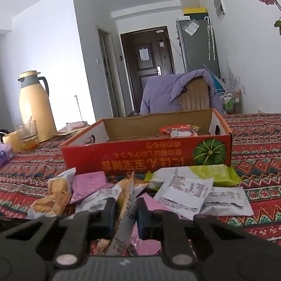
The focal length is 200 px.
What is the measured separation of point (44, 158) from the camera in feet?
1.775

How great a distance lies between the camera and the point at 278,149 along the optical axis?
370mm

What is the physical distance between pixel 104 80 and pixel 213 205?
3507mm

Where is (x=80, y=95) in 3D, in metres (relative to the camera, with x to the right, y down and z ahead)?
(-0.909, -0.709, 2.887)

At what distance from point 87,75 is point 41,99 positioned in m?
2.288

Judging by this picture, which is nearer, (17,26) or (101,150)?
(101,150)

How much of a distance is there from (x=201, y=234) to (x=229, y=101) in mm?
2016

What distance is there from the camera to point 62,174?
33.4cm

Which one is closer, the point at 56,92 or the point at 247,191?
the point at 247,191

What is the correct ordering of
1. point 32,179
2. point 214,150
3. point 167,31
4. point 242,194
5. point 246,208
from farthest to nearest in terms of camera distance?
point 167,31, point 32,179, point 214,150, point 242,194, point 246,208

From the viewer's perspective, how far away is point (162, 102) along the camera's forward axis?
1.286m

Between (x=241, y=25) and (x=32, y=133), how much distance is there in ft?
6.006

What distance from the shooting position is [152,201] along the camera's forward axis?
0.248 m

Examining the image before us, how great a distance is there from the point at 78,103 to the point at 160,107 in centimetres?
199.5

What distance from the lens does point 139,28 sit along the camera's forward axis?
4.319m

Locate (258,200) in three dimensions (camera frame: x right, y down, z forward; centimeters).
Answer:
(17.2, 8.1, 23.5)

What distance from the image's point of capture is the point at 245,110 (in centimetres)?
180.8

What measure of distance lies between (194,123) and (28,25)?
3528 millimetres

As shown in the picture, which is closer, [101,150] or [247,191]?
[247,191]

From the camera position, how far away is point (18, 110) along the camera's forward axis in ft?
10.383

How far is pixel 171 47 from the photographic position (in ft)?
14.320

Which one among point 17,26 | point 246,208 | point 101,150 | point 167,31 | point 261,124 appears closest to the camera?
point 246,208

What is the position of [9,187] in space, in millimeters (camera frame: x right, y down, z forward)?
(-311, 107, 383)
